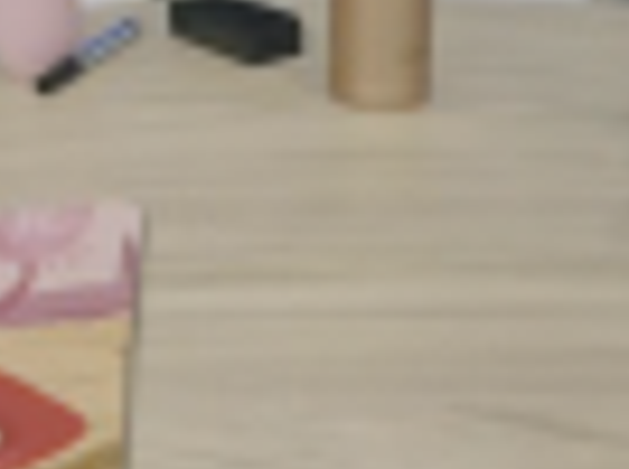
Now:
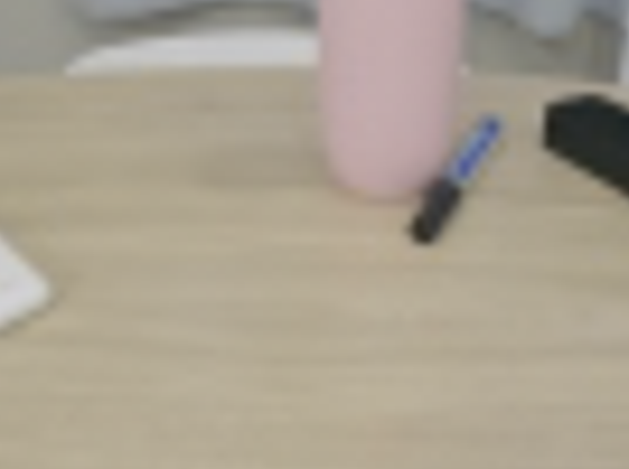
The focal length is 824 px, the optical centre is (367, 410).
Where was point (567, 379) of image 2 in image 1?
[96, 145]
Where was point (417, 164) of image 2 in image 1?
[47, 48]
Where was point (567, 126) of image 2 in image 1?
[186, 16]
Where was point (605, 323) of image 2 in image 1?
[144, 117]
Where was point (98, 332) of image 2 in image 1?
out of view
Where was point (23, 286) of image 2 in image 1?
out of view
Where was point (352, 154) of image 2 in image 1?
[5, 47]
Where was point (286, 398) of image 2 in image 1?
out of view
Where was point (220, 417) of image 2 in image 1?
out of view
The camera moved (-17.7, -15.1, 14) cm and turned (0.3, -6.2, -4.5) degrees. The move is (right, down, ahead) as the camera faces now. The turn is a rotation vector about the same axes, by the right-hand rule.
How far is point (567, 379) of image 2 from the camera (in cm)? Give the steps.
Match in image 1: (96, 145)
Lens distortion: too large to triangulate
Depth by eye: about 32.1 cm
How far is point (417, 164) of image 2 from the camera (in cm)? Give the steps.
Match in image 1: (47, 48)
Lens distortion: too large to triangulate
Depth by eye: about 40.1 cm
